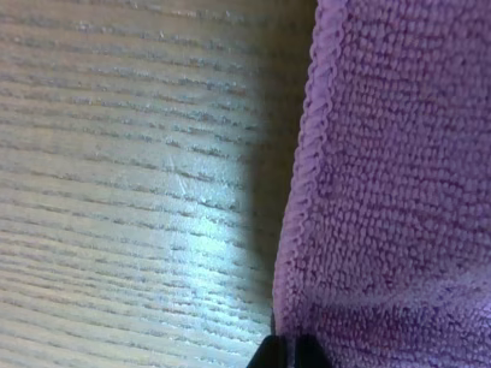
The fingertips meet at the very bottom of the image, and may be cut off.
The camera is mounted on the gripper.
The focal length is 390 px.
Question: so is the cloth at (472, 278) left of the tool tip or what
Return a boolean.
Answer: False

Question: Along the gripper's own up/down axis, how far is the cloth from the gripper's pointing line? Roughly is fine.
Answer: 3 cm up

